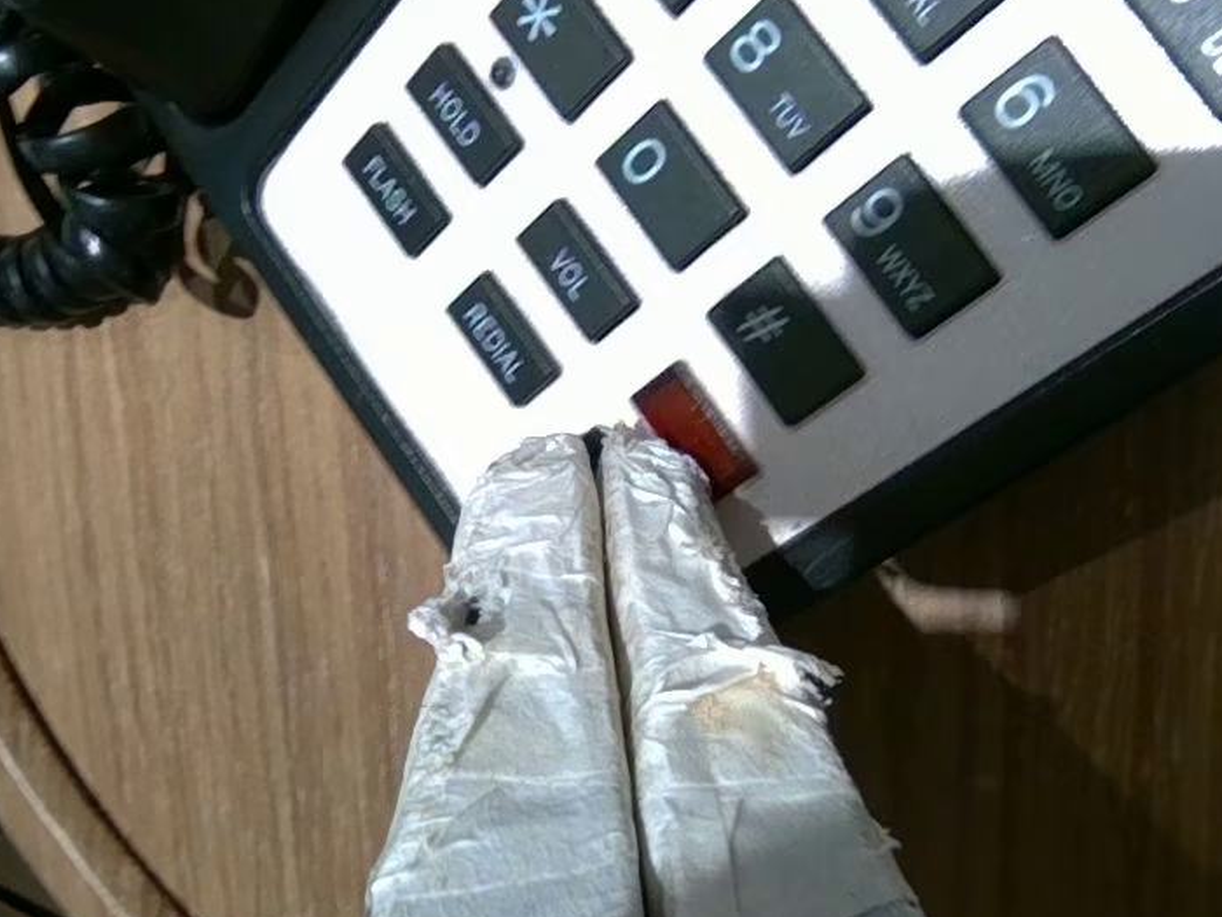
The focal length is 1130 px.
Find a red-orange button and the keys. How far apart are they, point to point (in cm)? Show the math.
Red-orange button: at (697, 423), depth ≈ 12.8 cm
Keys: at (702, 170), depth ≈ 12.0 cm
Difference in the image plane ≈ 2.6 cm
Depth difference = 12.8 − 12.0 = 0.8 cm
Straight-line distance = √(difference in the image plane² + depth difference²) = √(2.6² + 0.8²) = 2.7 cm
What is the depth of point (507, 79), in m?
0.128
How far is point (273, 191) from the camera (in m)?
0.148
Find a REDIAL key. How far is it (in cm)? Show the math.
Location: (505, 337)
Edges: (466, 288), (540, 392)
Apparent span = √((540 − 466)² + (392 − 288)²) = 128 px
True span ≈ 1.6 cm
Depth = focal length × true span ÷ apparent span = 1130 × 1.6 ÷ 128 = 14.1 cm
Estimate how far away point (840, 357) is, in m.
0.119
